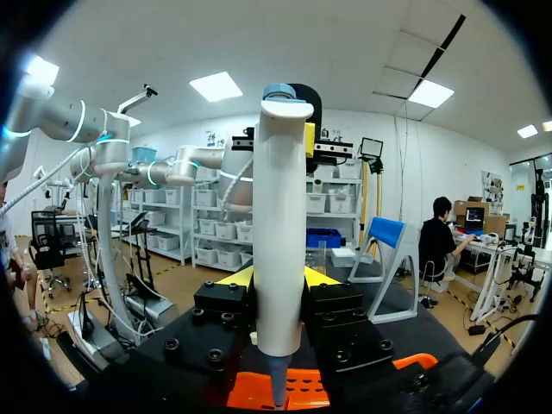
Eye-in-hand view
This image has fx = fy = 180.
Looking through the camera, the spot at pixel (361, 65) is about 1.48 m away.
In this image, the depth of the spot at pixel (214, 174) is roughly 2.51 m.
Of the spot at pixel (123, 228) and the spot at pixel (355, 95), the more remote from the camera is the spot at pixel (355, 95).
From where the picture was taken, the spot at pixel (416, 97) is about 1.74 m away.
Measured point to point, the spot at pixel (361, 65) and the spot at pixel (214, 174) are 2.43 m apart.
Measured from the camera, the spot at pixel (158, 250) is 2.66 m away.
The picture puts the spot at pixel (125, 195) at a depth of 2.99 m.
